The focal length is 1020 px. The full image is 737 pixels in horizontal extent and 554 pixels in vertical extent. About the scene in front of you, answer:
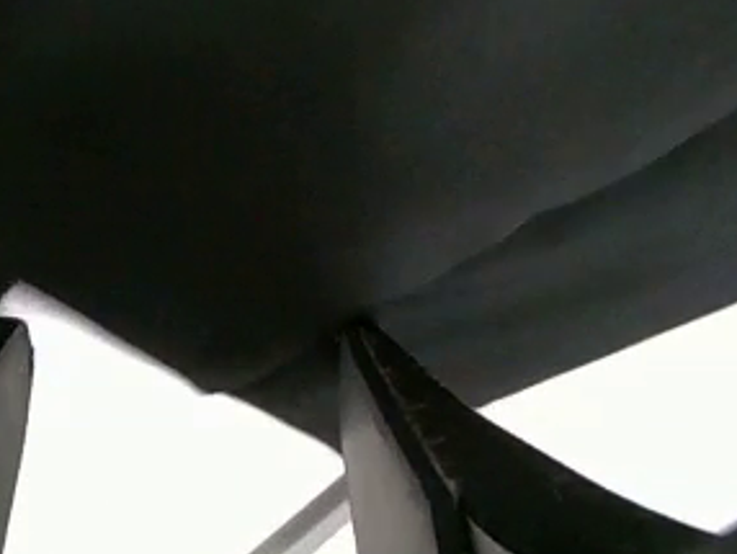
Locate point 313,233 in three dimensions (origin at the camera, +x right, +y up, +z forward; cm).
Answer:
(-0.9, 0.7, 15.8)

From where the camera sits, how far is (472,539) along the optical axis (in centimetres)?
7.5

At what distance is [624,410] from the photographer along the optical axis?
37.0 cm

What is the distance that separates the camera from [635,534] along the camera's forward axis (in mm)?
76

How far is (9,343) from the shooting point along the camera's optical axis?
0.131 m

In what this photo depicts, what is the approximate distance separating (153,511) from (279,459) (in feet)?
0.122

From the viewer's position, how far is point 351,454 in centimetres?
13.1

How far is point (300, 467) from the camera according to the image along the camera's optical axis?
0.915ft

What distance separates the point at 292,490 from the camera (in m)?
0.288

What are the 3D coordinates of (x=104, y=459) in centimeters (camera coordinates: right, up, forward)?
(-5.8, -4.0, 21.9)

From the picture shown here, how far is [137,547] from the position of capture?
258 millimetres

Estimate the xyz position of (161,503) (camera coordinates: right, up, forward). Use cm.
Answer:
(-5.2, -5.6, 24.9)

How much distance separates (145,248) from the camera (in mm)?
146
